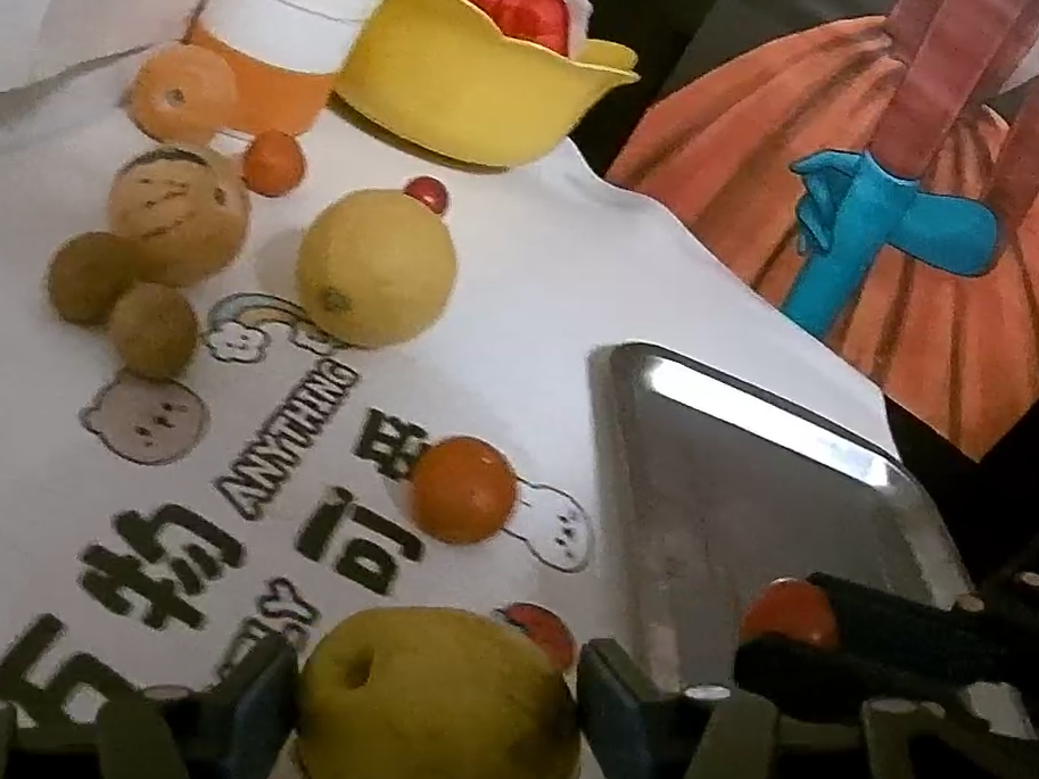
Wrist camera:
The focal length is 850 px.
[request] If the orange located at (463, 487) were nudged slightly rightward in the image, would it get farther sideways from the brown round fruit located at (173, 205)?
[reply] yes
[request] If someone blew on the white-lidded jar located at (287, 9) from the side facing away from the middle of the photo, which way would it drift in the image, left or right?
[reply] right
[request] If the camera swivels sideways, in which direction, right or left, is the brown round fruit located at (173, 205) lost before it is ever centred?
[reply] right
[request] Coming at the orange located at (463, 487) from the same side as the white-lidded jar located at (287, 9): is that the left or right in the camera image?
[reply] left
